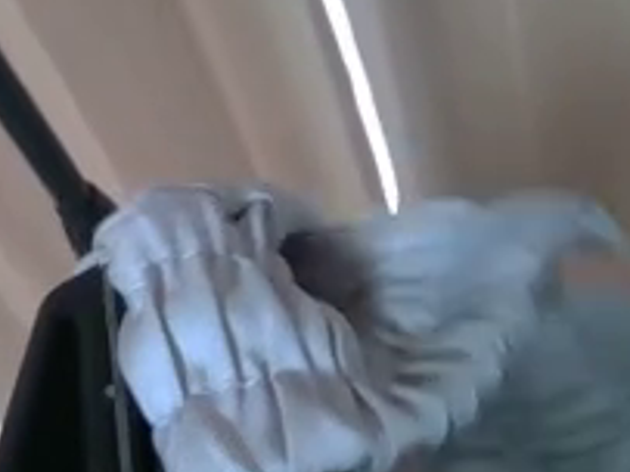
I need the actual distance from the spot at pixel (405, 79) to the spot at pixel (110, 94), not the on-screen one.
A: 0.387 meters
B: 0.246 meters
C: 0.156 meters
Answer: B: 0.246 meters
depth of the spot at pixel (625, 57)
A: 0.517 meters
B: 0.816 meters
C: 1.288 meters
Answer: B: 0.816 meters
please estimate depth for the spot at pixel (532, 76)
A: 0.835 meters
B: 0.450 meters
Answer: A: 0.835 meters
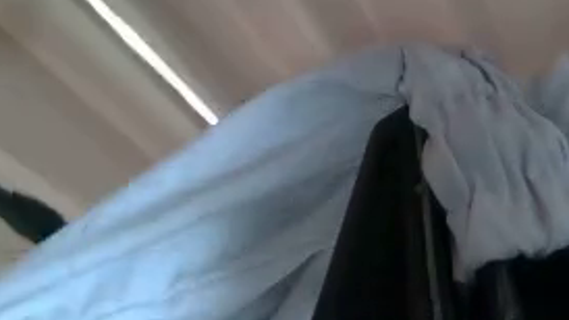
I need the actual distance from the spot at pixel (152, 150) to the spot at pixel (262, 13), not the on-screen one.
A: 0.286 meters
B: 0.166 meters
Answer: A: 0.286 meters
depth of the spot at pixel (179, 69)
A: 0.889 meters
B: 0.452 meters
Answer: A: 0.889 meters
please estimate depth for the spot at pixel (333, 44)
A: 4.294 meters
B: 9.137 meters
C: 2.018 meters
D: 0.948 meters
Answer: D: 0.948 meters
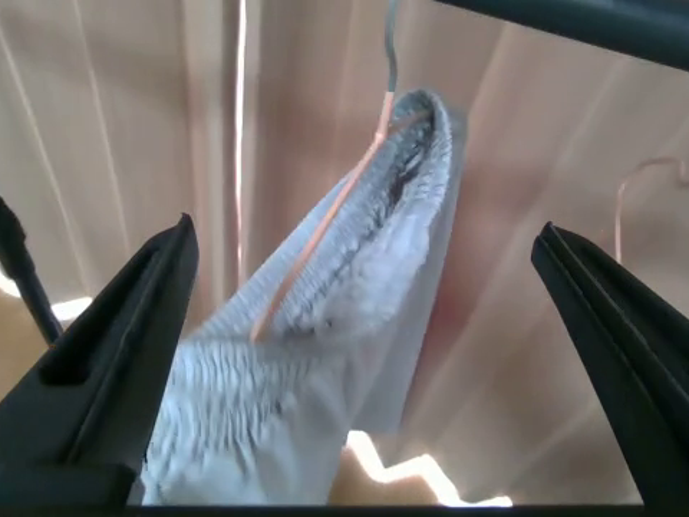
I need the actual distance from the spot at pixel (68, 96) to the spot at pixel (541, 86), not the on-screen one.
A: 0.621 meters
B: 2.432 meters
C: 0.314 meters
D: 1.229 meters
Answer: A: 0.621 meters
depth of the spot at pixel (299, 184)
A: 0.624 meters
B: 0.874 meters
Answer: A: 0.624 meters
please estimate depth for the spot at pixel (154, 167)
A: 0.685 meters
B: 0.350 meters
Answer: A: 0.685 meters
